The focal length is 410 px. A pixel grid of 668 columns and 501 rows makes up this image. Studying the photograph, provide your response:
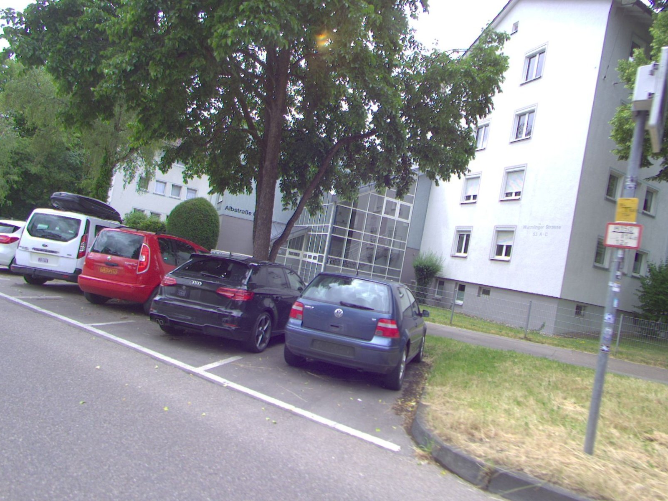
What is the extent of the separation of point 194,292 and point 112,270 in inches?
114

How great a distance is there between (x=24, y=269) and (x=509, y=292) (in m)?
16.4

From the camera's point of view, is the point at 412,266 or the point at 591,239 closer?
the point at 591,239

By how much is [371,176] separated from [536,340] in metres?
7.57

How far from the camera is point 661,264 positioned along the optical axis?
17274 mm

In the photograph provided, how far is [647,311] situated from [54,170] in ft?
153

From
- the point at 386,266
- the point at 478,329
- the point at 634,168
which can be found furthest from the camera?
the point at 386,266

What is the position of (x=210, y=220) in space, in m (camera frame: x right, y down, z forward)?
(-6.77, -1.59, 23.17)

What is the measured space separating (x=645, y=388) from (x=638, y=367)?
394cm

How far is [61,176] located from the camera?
1579 inches

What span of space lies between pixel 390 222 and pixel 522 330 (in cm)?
1187

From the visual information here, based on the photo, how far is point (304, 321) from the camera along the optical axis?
5.43 meters

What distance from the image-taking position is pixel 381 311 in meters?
5.22

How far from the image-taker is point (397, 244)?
24364mm

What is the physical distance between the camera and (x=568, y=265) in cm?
1500

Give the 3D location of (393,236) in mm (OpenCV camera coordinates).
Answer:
(3330, -740, 22957)

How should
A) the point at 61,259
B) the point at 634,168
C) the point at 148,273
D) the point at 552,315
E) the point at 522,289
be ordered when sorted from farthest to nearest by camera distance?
the point at 522,289, the point at 552,315, the point at 61,259, the point at 148,273, the point at 634,168

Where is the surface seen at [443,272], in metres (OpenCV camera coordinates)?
(5.79, 1.13, 21.44)

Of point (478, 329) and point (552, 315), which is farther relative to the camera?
point (552, 315)

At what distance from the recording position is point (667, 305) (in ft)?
48.4

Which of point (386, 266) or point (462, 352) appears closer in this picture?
point (462, 352)

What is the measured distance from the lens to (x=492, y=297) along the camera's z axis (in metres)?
18.1

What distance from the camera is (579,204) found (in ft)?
49.4
